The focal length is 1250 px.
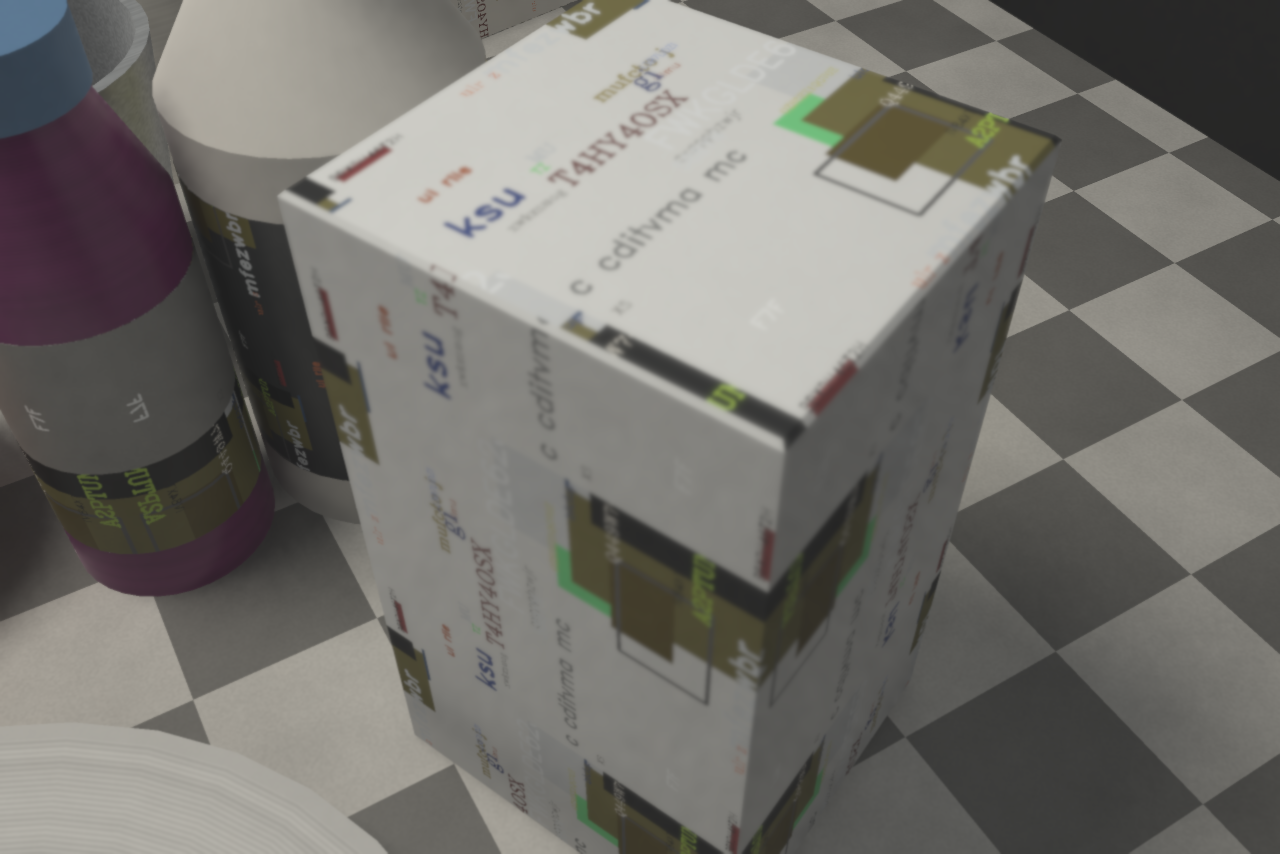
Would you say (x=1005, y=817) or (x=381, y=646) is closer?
(x=1005, y=817)

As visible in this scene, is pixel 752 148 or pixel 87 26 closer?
pixel 752 148

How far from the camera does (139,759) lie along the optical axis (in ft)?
0.741

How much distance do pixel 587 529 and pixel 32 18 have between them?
12.5 centimetres

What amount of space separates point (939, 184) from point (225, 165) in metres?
0.127

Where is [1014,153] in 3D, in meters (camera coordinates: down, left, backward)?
(-0.035, -0.048, -0.159)

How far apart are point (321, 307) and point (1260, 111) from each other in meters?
0.479

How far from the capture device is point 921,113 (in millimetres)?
165

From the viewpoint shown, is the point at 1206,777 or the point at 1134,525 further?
the point at 1134,525

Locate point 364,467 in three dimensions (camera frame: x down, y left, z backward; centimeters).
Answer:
(0.6, 4.1, -18.6)

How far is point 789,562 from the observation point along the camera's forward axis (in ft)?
0.468

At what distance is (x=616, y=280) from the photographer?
14.1cm

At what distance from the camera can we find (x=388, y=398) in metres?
0.168

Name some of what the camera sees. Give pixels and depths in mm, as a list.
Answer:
- box (663, 407): 132 mm

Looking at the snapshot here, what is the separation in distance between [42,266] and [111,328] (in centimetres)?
1.7

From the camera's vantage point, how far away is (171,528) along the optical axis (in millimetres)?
257

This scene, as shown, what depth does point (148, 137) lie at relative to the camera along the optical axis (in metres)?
0.283

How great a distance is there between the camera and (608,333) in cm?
13.5
